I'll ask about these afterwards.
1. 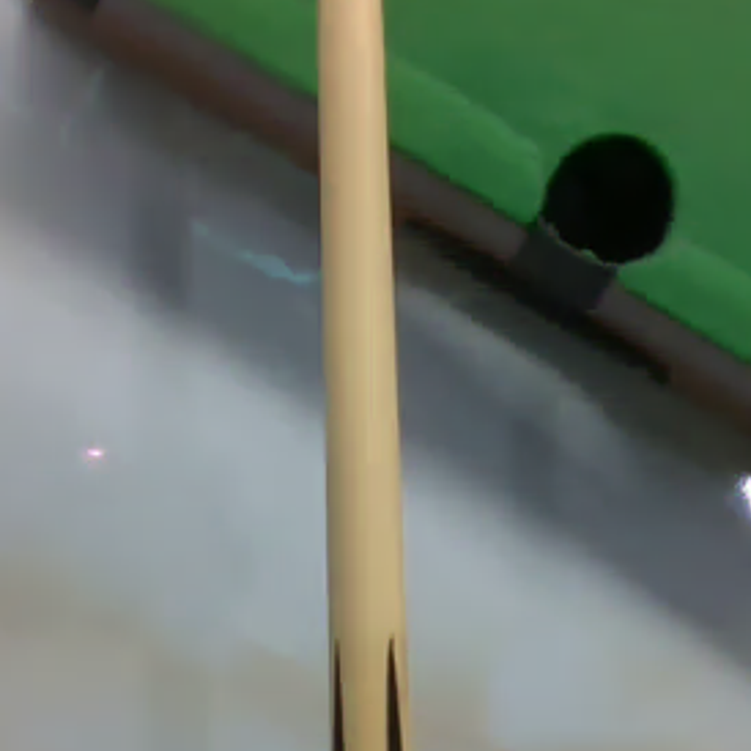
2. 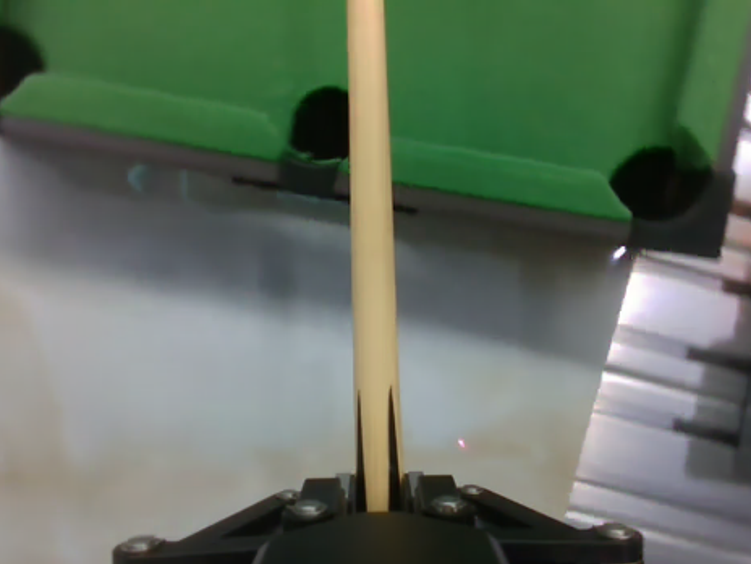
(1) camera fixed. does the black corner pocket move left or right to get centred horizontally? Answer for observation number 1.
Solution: left
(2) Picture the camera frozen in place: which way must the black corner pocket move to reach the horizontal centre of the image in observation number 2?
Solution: left
